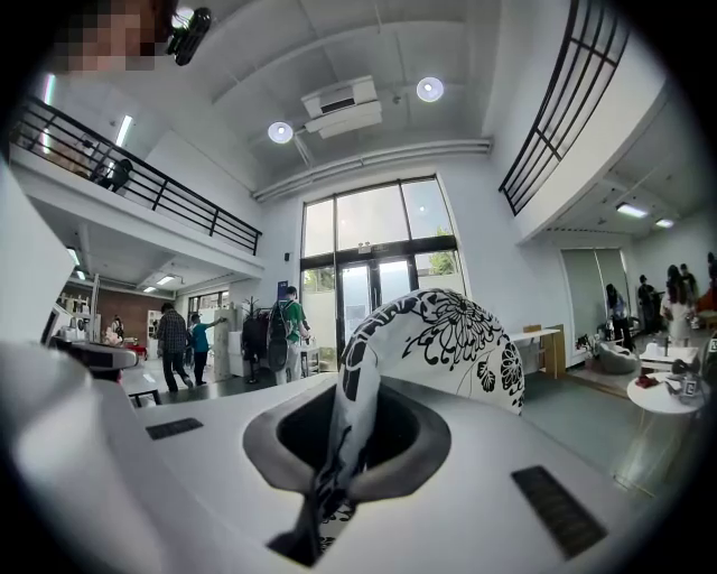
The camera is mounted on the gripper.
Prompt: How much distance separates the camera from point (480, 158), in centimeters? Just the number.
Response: 288.0

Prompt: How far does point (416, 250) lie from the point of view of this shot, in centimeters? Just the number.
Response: 328.7

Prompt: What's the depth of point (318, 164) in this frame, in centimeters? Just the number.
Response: 390.9

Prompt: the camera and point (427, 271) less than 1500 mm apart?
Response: No

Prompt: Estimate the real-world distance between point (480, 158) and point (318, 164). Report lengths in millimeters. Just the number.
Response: 4101

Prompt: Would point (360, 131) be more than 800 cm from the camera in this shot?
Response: No

